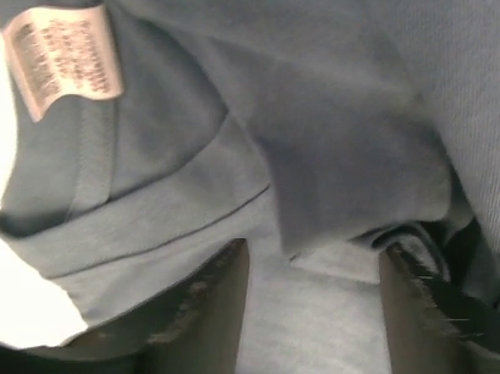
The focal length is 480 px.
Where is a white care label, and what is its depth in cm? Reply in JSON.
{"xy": [62, 61], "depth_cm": 12.6}
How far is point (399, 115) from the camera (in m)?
0.122
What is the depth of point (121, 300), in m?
0.196
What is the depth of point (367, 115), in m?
0.124
